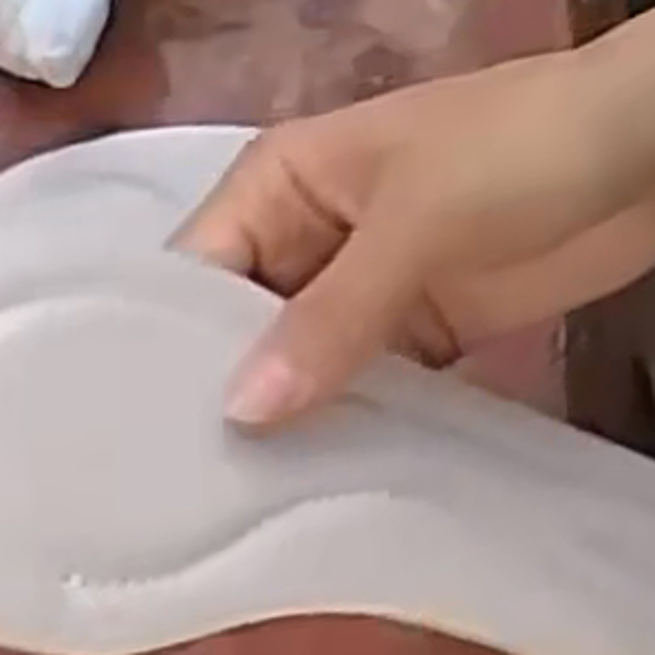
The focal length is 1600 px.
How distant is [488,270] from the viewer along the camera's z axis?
33.8cm

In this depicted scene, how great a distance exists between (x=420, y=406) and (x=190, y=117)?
170 mm

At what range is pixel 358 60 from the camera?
1.635 feet

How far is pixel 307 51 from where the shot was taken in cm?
49.8

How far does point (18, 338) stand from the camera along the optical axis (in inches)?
12.11

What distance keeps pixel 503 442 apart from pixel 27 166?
0.187 meters

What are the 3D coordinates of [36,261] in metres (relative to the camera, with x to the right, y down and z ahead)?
(-0.082, -0.019, 0.449)

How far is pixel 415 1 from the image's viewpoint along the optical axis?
51.2cm

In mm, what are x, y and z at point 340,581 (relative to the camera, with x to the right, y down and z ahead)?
(2, 49, 320)

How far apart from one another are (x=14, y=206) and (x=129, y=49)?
68mm

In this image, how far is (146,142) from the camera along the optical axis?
1.543 feet

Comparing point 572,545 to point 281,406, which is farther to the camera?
point 572,545

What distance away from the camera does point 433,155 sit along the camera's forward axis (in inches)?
12.94

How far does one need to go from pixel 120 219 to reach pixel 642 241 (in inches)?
6.52

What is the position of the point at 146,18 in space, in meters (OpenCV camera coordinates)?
(-0.057, -0.098, 0.500)

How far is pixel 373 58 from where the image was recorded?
1.639 ft

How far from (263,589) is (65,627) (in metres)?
0.040

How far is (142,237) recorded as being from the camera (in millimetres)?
461
